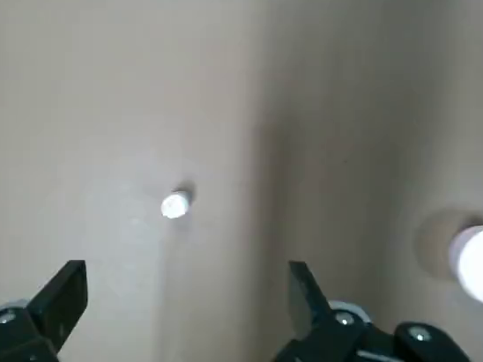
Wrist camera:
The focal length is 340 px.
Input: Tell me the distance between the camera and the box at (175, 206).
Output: 498 mm.
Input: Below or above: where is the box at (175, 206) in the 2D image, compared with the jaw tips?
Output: Above.
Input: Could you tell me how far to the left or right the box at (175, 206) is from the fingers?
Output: 44 mm to the left.
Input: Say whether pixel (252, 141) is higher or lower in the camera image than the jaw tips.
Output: Higher.
